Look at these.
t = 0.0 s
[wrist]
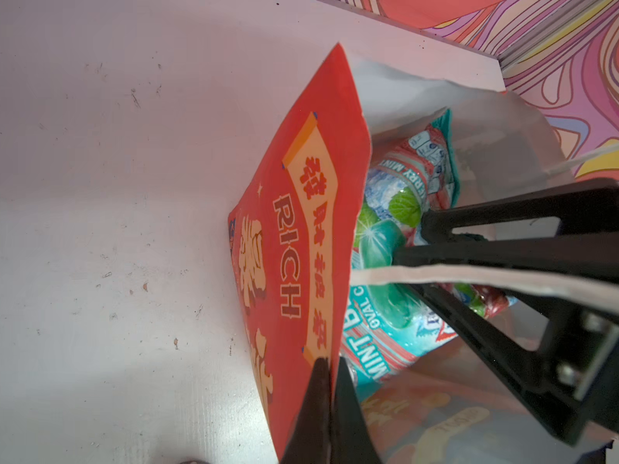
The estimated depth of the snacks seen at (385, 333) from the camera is 5.5 inches.
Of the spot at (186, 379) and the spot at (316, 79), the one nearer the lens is the spot at (316, 79).
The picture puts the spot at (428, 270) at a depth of 4.5 inches.
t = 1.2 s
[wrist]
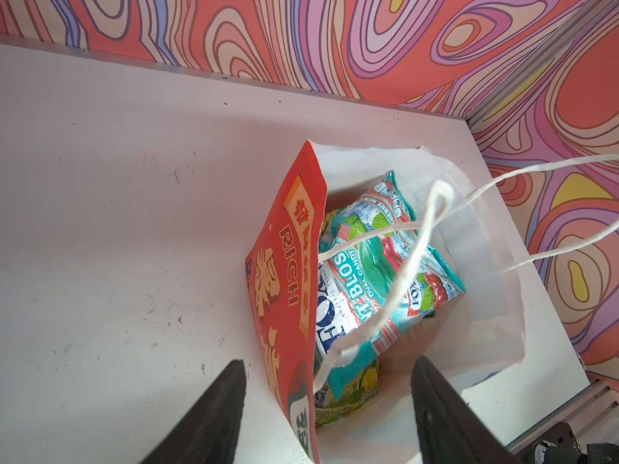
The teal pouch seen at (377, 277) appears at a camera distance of 8.1 inches.
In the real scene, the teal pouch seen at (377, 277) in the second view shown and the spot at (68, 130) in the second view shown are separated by 18.4 inches, point to point.
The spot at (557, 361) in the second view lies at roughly 21.3 inches from the camera.
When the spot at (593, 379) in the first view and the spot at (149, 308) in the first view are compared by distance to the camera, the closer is the spot at (593, 379) in the first view.
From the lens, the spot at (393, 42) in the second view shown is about 21.9 inches away.
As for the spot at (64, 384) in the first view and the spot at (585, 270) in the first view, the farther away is the spot at (64, 384) in the first view.
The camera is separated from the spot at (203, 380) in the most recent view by 13.0 inches.
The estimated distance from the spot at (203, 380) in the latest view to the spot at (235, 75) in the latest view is 20.7 inches.
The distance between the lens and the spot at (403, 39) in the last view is 21.8 inches.
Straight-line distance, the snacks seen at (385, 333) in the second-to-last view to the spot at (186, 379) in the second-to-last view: 9.5 inches.
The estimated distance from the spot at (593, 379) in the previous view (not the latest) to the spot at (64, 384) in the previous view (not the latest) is 14.3 inches.
